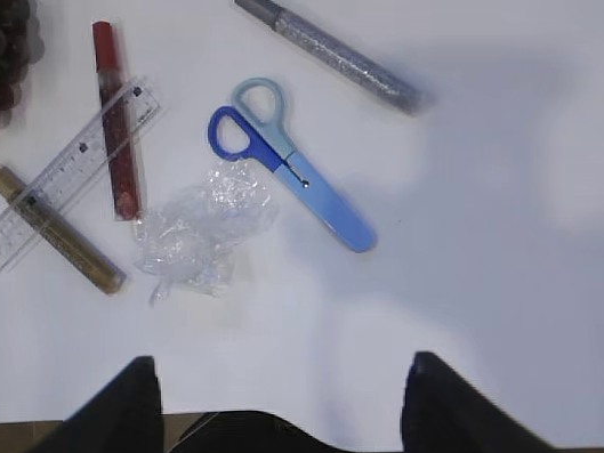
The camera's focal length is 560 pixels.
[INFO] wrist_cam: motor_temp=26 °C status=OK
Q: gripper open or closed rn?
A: open
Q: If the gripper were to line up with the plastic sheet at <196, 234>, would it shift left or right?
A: left
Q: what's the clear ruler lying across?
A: the red and brown tubes
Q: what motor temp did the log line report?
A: The log line reports a motor temp of 26 °C.
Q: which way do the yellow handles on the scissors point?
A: handles are blue, not yellow; they point toward the upper left
